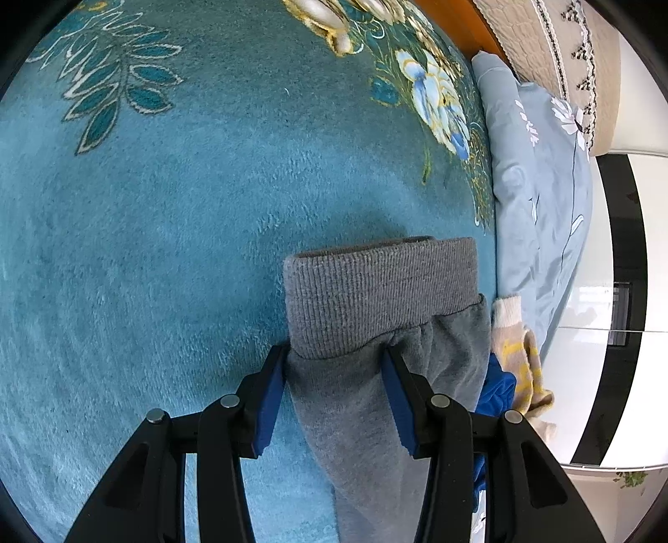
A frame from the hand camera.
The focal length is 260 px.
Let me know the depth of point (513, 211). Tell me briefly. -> 0.383m from the camera.
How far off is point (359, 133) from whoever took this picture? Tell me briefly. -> 0.154m from the camera.
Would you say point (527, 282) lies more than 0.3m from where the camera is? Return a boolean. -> True
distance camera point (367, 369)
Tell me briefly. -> 0.116m or so.
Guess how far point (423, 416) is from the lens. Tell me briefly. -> Roughly 0.071m.
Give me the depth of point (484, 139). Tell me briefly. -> 0.404m from the camera.
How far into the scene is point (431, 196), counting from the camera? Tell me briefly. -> About 0.224m.
